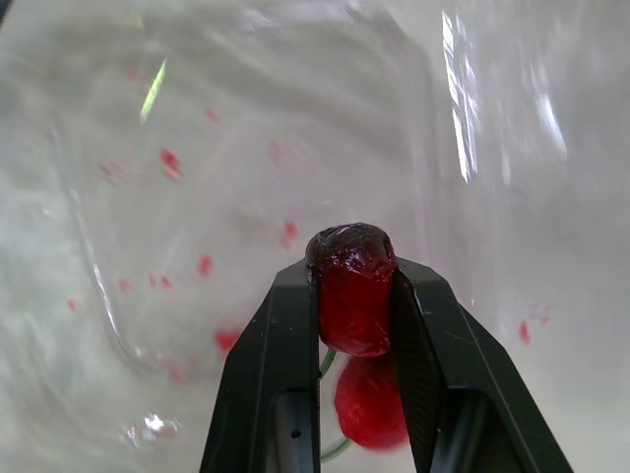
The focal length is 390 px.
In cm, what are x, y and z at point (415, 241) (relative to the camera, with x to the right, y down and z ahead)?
(3.4, 0.2, 12.8)

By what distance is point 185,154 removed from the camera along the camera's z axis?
0.120 m

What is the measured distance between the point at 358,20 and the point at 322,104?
2.8 cm

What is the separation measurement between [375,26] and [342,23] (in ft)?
0.034

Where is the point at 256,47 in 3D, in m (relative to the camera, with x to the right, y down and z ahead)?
(-0.017, -0.057, 0.115)

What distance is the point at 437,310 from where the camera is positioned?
0.070 m

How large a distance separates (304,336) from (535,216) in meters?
0.105

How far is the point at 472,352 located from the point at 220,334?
0.086 m

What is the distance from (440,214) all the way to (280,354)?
0.085 m

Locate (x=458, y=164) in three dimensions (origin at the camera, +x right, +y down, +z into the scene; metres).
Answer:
(0.047, -0.024, 0.126)

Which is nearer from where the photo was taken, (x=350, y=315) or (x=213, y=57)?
(x=350, y=315)

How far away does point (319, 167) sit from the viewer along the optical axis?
4.78 inches

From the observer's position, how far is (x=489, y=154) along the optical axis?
0.126 m

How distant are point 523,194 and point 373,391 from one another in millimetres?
86

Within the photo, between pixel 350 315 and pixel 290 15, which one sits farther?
pixel 290 15

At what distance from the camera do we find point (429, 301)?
0.237 feet

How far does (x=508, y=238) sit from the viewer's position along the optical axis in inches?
5.16

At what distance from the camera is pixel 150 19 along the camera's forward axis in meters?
0.110

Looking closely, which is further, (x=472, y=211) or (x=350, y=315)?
(x=472, y=211)

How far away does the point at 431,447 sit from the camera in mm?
65

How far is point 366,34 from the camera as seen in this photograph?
0.117m
